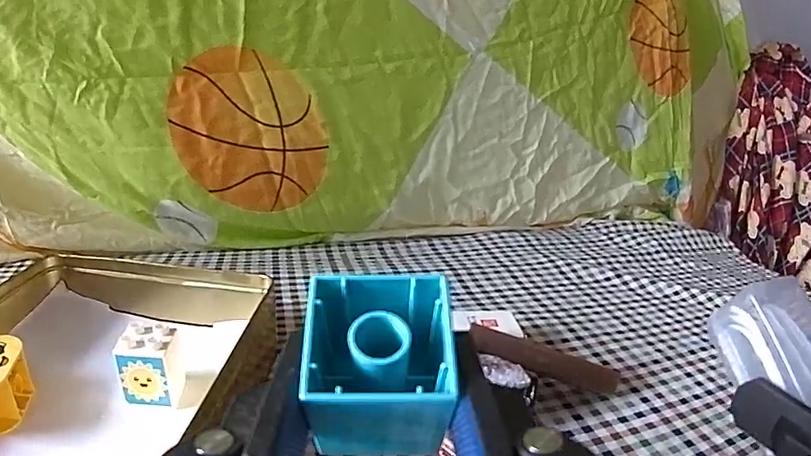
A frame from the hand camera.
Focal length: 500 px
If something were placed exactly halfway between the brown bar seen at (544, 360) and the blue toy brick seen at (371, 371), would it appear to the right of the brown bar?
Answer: no
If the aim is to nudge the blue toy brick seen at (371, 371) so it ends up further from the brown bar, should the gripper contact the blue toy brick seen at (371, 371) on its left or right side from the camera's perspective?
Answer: right
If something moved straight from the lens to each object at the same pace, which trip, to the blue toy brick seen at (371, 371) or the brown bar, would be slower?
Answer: the brown bar
